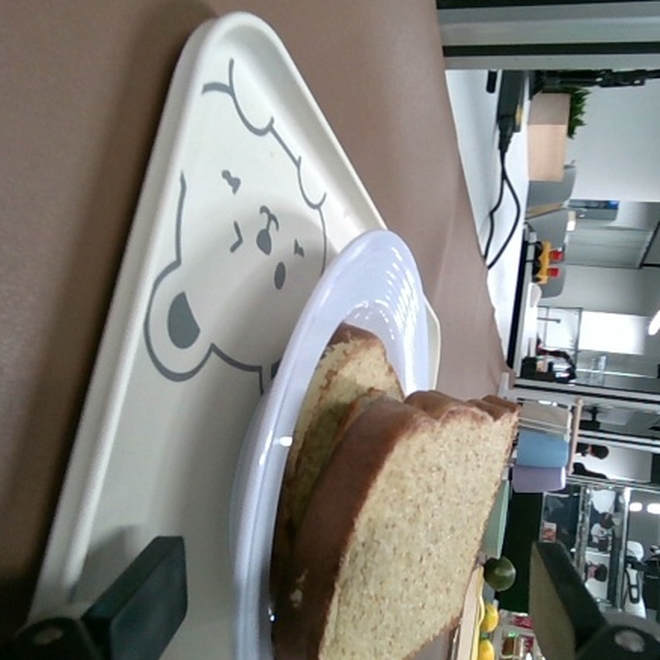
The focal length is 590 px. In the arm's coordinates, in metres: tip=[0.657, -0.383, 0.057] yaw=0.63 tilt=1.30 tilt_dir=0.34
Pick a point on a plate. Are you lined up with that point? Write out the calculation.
Plate: pixel (369, 290)
Where the gripper would land if it went straight down: (268, 553)
Offset right in the image: about 0.104 m
Offset up in the image: about 0.053 m
Image right, in the arm's axes = (cos(yaw), sin(yaw)) = (cos(0.63), sin(0.63)) = (0.808, 0.589)
Image up, in the arm's axes = (-sin(yaw), cos(yaw)) = (-0.589, 0.808)
Move = offset right * image right + offset up * image up = 0.104 * (0.808, 0.589) + 0.053 * (-0.589, 0.808) = (0.053, 0.104) m
New position = tip + move = (0.657, -0.383) + (0.053, 0.104) = (0.710, -0.279) m
Distance to move = sqrt(0.053^2 + 0.104^2) = 0.117 m
Lined up (within 0.02 m)? 0.117 >= 0.02, so no
